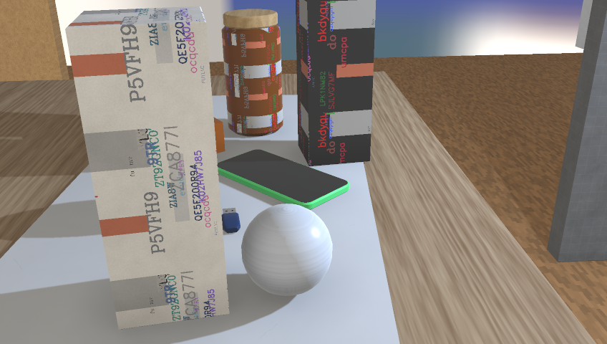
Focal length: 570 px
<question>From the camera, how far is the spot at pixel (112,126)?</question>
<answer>33.1 cm.</answer>
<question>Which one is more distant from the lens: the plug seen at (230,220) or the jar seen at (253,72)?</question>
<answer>The jar.</answer>
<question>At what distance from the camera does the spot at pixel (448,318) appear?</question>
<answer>39.8 cm.</answer>
